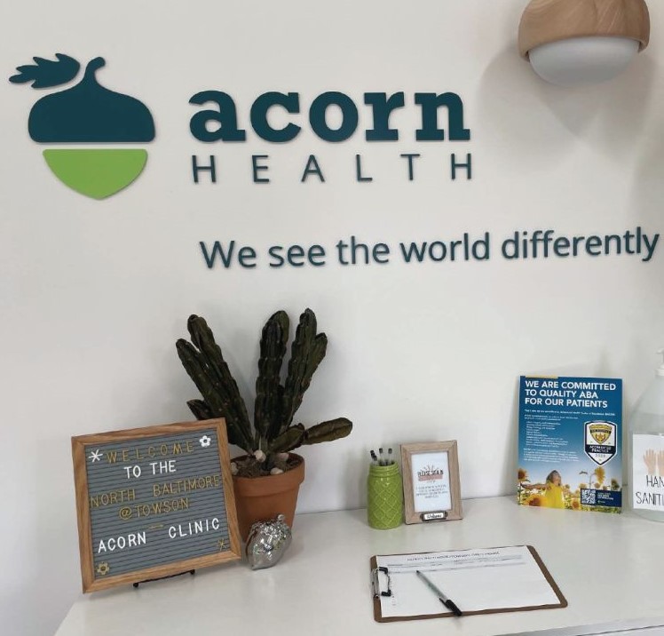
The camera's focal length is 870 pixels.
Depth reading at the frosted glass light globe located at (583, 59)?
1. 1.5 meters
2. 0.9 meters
1
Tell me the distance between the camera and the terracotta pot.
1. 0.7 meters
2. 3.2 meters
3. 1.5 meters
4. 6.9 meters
3
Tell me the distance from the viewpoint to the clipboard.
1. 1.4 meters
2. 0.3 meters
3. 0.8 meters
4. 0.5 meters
1
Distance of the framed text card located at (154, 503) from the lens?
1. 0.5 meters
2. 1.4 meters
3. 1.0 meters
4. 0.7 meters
2
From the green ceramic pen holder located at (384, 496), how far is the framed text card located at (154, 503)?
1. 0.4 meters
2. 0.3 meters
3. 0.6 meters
1
